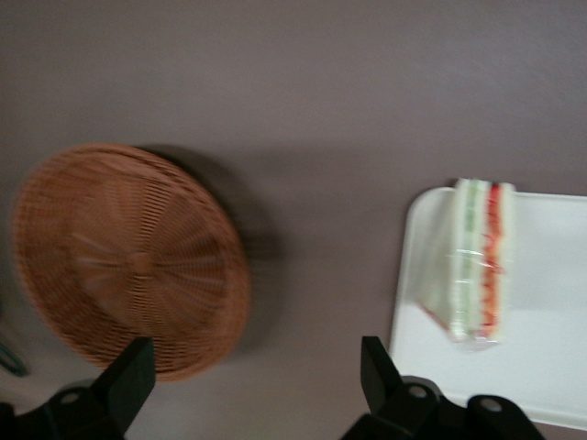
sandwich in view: Y.
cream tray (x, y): (541, 358)
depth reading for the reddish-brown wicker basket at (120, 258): 45.3 centimeters.
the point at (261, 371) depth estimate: 47.3 centimeters.
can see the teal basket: N.
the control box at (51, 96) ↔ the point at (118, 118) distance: Not in this picture.
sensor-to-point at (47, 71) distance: 40.2 centimeters.
